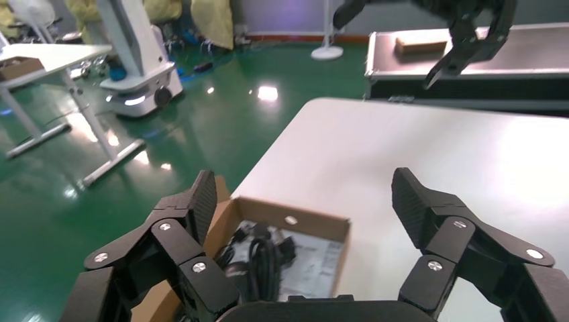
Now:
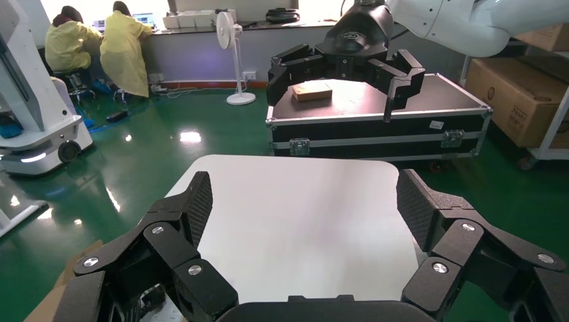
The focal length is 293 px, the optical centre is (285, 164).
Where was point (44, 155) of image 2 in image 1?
[143, 99]
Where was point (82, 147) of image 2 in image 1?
[173, 94]
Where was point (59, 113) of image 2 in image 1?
[156, 60]
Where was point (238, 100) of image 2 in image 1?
[323, 55]
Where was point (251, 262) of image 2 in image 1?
[392, 227]
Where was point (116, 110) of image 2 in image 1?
[202, 61]
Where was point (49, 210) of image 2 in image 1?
[146, 150]
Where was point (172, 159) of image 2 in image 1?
[253, 112]
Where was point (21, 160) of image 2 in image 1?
[125, 102]
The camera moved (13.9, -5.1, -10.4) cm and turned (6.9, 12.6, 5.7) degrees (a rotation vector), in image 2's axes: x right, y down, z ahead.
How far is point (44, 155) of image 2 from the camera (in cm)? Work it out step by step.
Match in image 1: (143, 99)
Lens distortion: small
Without the rotation = (143, 99) rotated by (-6.9, -12.6, -5.7) degrees = (51, 148)
Parallax in x = 51 - 44 = 7 px, too small to triangulate
Depth ~ 210.7 cm
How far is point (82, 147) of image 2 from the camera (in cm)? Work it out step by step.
Match in image 1: (173, 94)
Lens distortion: small
Without the rotation = (173, 94) rotated by (-6.9, -12.6, -5.7) degrees = (89, 140)
Parallax in x = 89 - 82 = 7 px, too small to triangulate
Depth ~ 242.4 cm
